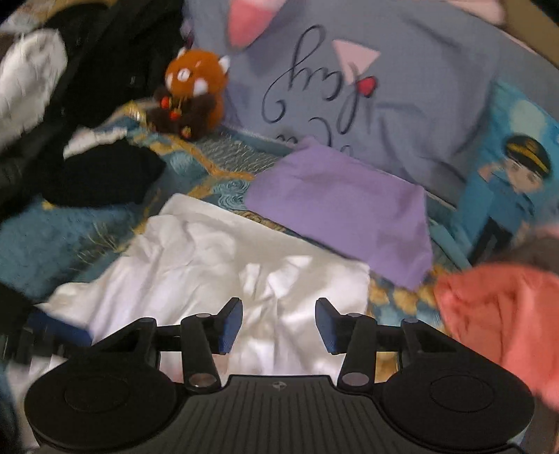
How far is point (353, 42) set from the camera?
0.412 meters

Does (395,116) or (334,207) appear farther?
(395,116)

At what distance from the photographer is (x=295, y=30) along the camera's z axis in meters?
0.458

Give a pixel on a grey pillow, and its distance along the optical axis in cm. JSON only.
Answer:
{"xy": [402, 105], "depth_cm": 41.6}

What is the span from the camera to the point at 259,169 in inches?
19.49

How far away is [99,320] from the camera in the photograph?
0.205m

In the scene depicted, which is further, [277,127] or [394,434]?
[277,127]

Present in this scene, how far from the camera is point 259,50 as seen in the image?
521mm

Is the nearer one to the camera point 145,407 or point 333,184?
point 145,407

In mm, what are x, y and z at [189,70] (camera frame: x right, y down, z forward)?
(-199, -384, 456)

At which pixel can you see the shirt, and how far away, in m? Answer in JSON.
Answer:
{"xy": [196, 265], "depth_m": 0.289}

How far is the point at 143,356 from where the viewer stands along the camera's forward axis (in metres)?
0.061

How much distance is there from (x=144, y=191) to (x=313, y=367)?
0.385m

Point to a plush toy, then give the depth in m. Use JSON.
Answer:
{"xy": [192, 91], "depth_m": 0.484}

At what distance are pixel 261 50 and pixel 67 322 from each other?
2.227ft

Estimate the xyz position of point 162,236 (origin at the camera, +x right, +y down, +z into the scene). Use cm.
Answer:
(-14.5, -0.7, 29.8)

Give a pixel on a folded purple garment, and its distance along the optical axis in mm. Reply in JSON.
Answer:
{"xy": [342, 206], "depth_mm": 342}

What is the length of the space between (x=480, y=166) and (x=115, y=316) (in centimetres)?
57.0

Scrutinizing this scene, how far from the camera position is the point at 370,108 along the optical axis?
1.493 feet

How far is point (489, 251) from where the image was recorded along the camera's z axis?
301 millimetres

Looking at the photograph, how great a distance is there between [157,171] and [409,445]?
0.514 metres
